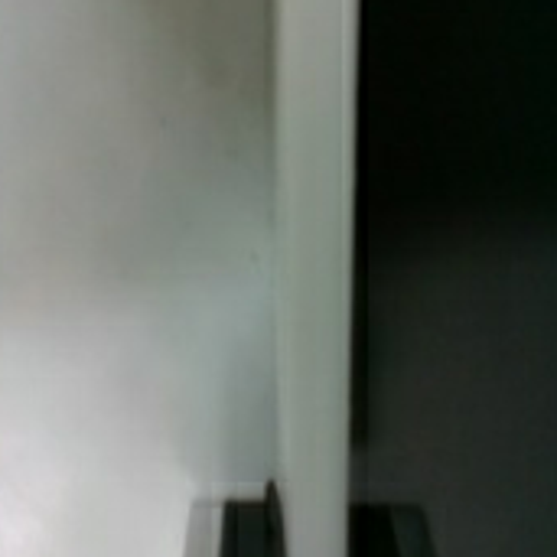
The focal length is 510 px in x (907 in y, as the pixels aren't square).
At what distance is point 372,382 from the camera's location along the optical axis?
0.102 metres

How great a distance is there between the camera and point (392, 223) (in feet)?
0.318

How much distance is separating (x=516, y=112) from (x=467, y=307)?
0.021 metres

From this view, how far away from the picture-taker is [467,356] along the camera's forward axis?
0.096 metres

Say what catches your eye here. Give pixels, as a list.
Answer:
- thin white wall [314,236]

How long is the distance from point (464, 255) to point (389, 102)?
2.0 centimetres

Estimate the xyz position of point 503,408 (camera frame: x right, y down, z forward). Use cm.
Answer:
(4.2, 1.4, 9.8)

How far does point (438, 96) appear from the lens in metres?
0.084

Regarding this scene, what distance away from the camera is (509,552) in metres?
0.106

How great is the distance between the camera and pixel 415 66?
8.4 cm

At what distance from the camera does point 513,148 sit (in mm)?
87

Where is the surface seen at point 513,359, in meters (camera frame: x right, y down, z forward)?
(0.043, 0.008, 0.096)

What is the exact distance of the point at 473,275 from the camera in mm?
93

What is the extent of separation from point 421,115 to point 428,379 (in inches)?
1.14
